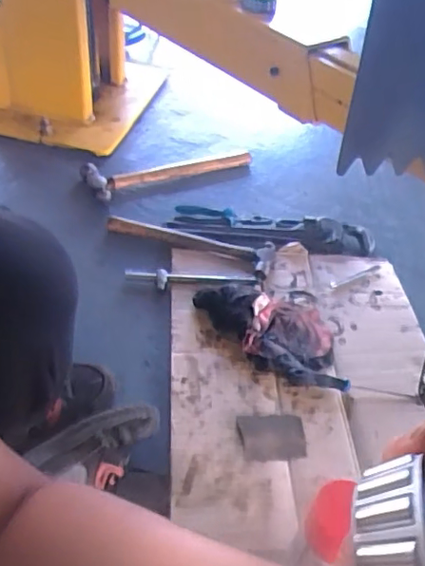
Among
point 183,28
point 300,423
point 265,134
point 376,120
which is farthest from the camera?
point 265,134

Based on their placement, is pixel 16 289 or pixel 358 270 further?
pixel 358 270

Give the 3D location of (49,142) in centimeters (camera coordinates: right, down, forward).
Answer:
(-38.4, -33.2, 132.2)

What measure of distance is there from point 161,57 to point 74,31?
0.698 meters

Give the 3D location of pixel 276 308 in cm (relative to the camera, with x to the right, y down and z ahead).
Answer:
(11.3, 4.4, 97.7)

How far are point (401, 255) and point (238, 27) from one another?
0.610 m

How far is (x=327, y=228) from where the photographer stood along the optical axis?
1.153m

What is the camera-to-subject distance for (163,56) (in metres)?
1.864

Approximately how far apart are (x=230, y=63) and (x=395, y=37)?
374 millimetres

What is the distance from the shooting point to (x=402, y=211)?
124.4 centimetres

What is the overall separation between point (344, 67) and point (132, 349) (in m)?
0.543

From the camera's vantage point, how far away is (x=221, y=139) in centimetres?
142.2

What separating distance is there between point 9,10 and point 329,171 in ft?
2.694

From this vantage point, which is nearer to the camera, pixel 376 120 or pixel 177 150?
pixel 376 120

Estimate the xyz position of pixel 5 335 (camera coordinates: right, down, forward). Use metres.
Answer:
(-0.140, 0.036, 0.378)

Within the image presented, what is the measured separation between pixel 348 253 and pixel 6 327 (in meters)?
0.898

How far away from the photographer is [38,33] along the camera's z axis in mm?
1246

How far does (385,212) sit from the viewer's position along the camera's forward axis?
1.265 m

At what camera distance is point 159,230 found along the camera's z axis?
3.664 feet

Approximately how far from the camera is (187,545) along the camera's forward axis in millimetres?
286

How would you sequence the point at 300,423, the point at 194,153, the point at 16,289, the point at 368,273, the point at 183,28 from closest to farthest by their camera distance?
the point at 16,289 < the point at 300,423 < the point at 183,28 < the point at 368,273 < the point at 194,153

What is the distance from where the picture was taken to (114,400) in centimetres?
81.2
